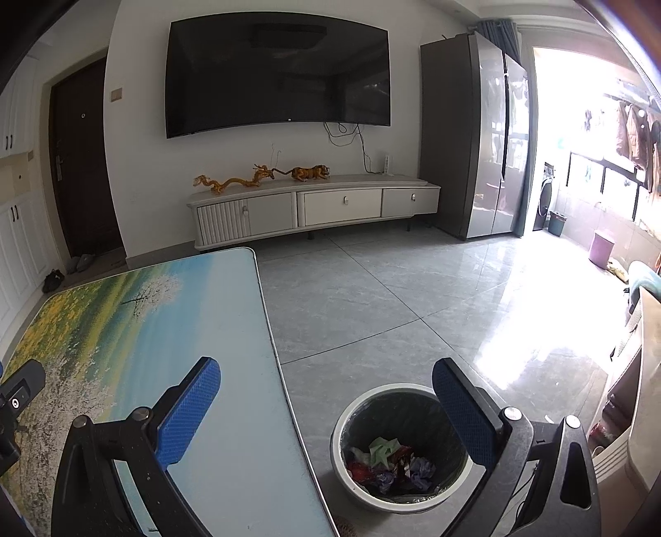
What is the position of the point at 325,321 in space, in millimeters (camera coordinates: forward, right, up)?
(1011, -3, -133)

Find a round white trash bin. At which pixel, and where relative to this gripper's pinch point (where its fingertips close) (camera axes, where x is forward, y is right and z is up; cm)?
(403, 444), offset (34.7, 17.1, -31.6)

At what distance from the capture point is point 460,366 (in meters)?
0.787

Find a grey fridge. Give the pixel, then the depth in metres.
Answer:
[474,132], 1.326 metres

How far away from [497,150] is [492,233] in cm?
75.3

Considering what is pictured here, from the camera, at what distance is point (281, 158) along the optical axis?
1.516 meters

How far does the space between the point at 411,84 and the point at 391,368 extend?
2.163 m

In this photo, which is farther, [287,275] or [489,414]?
[287,275]

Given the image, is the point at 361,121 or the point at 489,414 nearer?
the point at 489,414

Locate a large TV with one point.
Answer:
(277, 74)

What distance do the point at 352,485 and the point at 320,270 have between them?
3.726 ft

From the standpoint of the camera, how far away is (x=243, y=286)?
37.3 cm

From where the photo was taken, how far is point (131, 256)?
1.407m

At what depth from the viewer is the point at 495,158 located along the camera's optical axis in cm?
145.3

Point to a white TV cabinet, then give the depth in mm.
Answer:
(314, 208), 1513 mm

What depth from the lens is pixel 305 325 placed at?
0.989m

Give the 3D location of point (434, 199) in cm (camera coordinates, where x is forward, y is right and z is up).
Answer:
(182.5, 86.6, 70.8)

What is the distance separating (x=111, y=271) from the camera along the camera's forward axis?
142.4cm

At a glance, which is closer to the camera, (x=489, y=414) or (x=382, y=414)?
(x=489, y=414)

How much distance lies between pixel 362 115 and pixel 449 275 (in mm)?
1253

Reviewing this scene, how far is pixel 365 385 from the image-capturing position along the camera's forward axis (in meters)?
0.745
